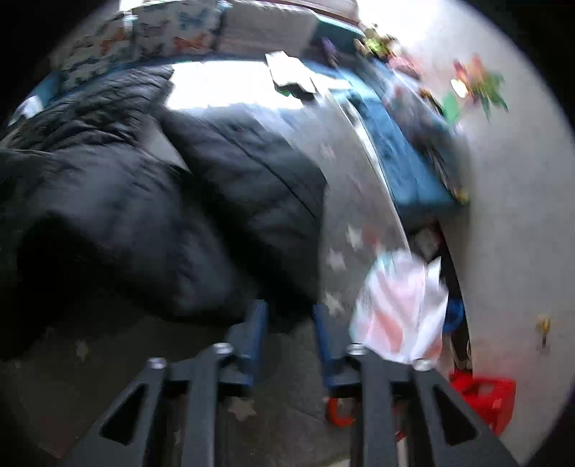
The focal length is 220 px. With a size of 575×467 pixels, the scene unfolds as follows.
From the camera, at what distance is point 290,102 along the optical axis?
0.272 m

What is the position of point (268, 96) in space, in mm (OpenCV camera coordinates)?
(-30, -229, 272)

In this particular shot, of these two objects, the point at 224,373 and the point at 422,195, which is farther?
the point at 422,195

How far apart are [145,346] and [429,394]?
176mm

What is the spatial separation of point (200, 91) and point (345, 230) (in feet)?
0.929

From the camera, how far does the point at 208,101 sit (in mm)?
237

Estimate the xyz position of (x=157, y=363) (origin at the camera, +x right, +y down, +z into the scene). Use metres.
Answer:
(-0.047, 0.040, 0.061)

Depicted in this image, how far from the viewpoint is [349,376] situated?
0.065m

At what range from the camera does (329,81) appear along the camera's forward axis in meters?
1.124

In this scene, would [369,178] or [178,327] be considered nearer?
[178,327]

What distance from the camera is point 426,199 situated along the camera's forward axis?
26.82 inches

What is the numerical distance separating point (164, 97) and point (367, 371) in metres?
0.362

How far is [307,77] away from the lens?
314mm

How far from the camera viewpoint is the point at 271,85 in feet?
0.954

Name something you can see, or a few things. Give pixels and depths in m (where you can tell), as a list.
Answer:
- wall [510,216]
- jacket [126,187]
- bedspread [345,172]: 0.229 m
- red basket [485,399]

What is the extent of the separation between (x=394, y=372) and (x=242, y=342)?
0.188 ft

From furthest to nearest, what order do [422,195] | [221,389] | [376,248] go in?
[422,195] → [376,248] → [221,389]

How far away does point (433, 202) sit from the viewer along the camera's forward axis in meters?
0.692
